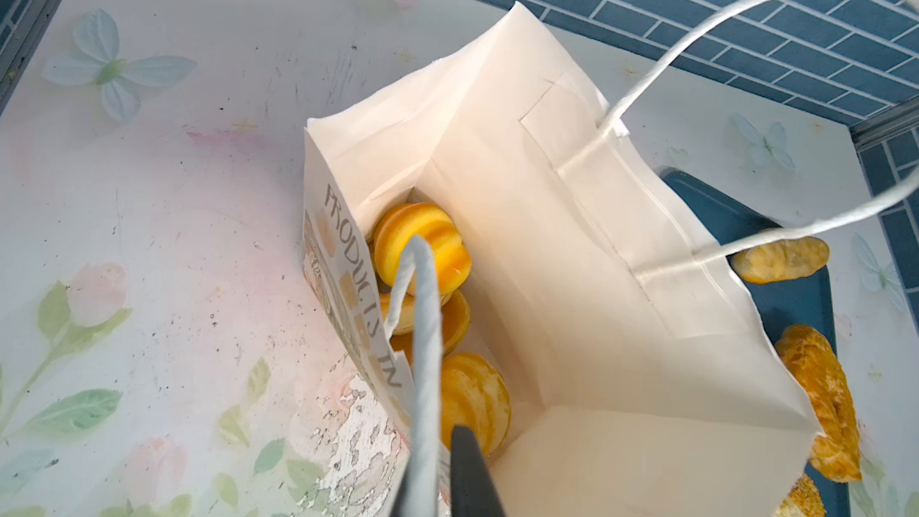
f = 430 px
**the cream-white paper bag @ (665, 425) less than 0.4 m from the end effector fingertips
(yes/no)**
yes

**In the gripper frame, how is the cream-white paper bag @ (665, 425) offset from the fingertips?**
right 0.116 m, then down 0.109 m, then forward 0.085 m

